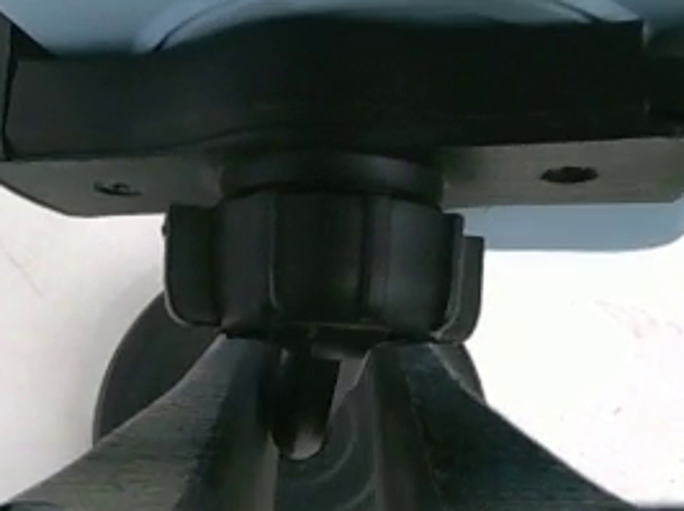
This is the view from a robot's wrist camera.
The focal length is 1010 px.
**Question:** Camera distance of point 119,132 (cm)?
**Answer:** 11.1 centimeters.

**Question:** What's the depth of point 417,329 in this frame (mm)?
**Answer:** Its depth is about 120 millimeters.

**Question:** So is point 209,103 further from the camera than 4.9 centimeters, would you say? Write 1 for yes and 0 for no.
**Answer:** 1

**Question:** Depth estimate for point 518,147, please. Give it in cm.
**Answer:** 10.2 centimeters from the camera.

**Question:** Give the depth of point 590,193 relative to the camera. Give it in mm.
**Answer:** 117 millimeters or so.

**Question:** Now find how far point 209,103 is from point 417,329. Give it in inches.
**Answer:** About 1.4 inches apart.

